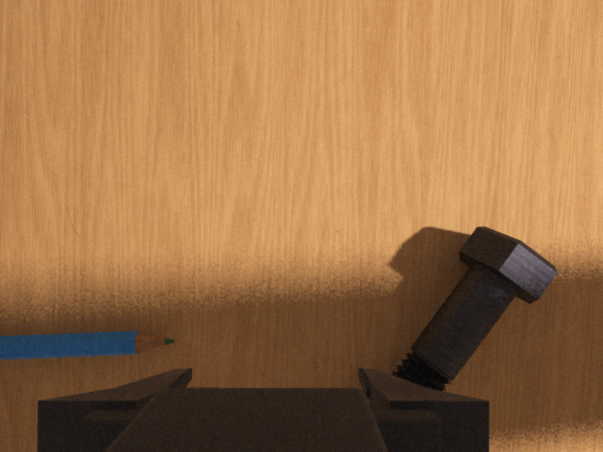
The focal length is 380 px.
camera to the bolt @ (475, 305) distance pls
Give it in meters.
0.143 m.
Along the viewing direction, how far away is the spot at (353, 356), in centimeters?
16.7 cm.
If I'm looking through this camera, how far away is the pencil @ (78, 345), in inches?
6.0 in.
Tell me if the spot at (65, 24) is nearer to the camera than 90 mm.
No.
